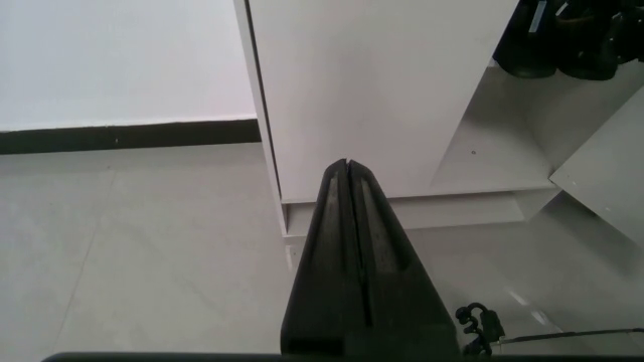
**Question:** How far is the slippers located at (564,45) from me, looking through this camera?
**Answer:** About 0.328 m.

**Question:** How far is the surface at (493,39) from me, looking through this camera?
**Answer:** About 0.286 m.

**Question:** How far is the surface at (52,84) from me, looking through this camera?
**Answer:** About 0.552 m.

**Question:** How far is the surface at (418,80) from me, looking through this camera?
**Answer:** About 0.318 m.

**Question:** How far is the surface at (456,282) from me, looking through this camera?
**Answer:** About 0.540 m.

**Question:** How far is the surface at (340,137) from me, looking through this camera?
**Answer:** About 0.374 m.

